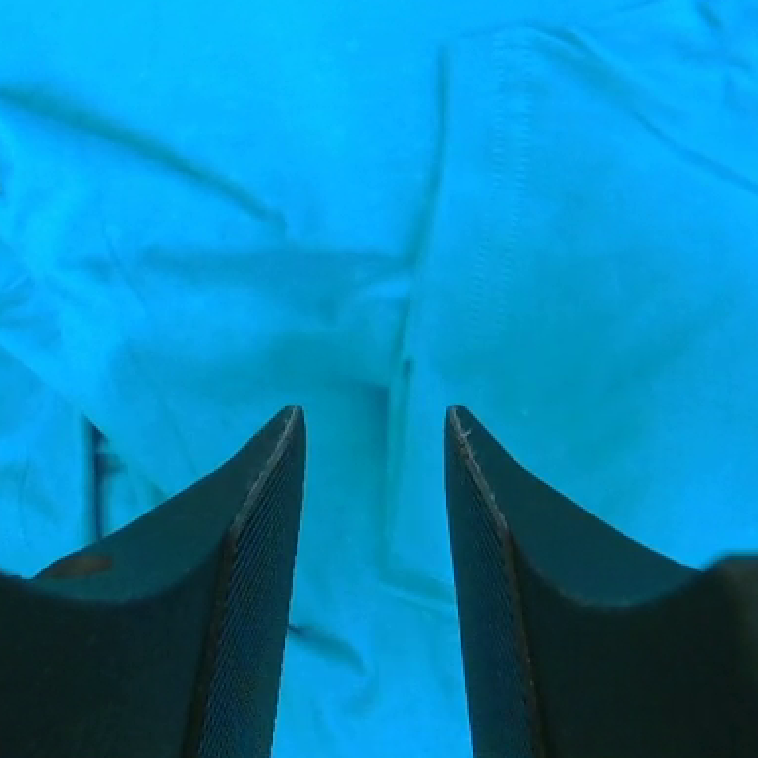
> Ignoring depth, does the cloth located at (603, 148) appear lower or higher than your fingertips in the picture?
Higher
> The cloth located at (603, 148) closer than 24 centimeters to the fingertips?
Yes
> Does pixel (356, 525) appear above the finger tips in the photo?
No
